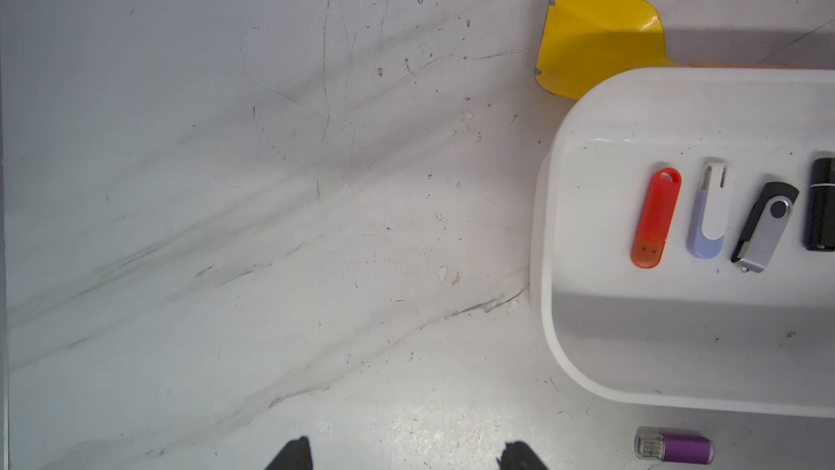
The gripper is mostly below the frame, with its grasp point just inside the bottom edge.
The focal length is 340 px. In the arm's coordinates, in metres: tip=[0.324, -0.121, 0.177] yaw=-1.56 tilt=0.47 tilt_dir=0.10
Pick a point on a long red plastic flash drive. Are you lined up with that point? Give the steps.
Long red plastic flash drive: pixel (656, 219)
Going straight down, the gripper lands at: (422, 339)
Offset right in the image ≈ 0.161 m
Offset up in the image ≈ 0.079 m
Image right, in the arm's axes = (cos(yaw), sin(yaw)) = (cos(-1.56), sin(-1.56)) = (0.011, -1.000)
Image up, in the arm's axes = (-sin(yaw), cos(yaw)) = (1.000, 0.011)
Move = offset right × image right + offset up × image up = 0.161 × (0.011, -1.000) + 0.079 × (1.000, 0.011) = (0.081, -0.160) m
Goal = tip + move = (0.324, -0.121) + (0.081, -0.160) = (0.405, -0.281) m
Length of the move = √(0.081² + (-0.160)²) = 0.179 m
Lined up (within 0.02 m)? 0.179 ≥ 0.02, so no
